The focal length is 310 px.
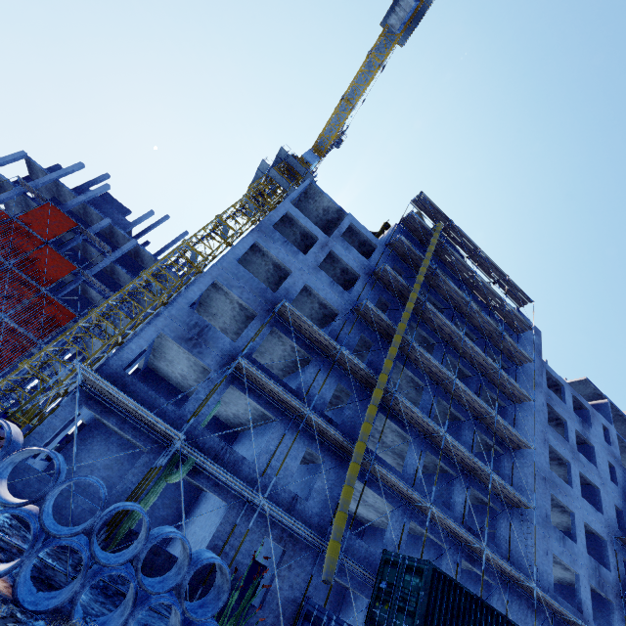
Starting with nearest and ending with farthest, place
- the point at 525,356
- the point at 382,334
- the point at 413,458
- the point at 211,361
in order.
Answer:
the point at 211,361
the point at 413,458
the point at 382,334
the point at 525,356

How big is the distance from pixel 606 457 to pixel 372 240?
30638 millimetres

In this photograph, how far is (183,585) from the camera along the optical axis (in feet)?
25.0

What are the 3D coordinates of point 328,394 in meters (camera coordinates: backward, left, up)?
(-17.25, -0.84, -4.50)

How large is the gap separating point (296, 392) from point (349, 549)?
7.47 meters

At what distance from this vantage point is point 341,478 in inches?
617

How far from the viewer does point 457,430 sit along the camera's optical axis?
22.7 meters

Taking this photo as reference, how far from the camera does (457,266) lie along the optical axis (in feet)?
93.0

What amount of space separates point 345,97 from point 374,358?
3661 centimetres

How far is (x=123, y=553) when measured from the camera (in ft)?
26.0

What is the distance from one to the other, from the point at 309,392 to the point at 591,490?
29.4m

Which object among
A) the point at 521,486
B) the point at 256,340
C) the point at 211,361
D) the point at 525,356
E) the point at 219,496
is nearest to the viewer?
the point at 219,496

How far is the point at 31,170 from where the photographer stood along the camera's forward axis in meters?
39.7

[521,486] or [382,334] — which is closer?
[382,334]

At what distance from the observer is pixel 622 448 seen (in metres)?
34.0

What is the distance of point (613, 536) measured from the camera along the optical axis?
24.7m

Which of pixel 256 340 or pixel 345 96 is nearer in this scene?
pixel 256 340

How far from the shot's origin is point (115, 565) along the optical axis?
7.19 metres

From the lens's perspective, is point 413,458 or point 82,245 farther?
point 82,245

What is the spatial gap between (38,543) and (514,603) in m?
23.5

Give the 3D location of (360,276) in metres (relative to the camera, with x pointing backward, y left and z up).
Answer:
(-22.72, -3.44, 2.66)

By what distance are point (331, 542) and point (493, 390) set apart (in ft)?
64.4

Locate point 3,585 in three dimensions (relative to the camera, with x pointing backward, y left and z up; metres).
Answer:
(-6.49, 6.42, -5.65)
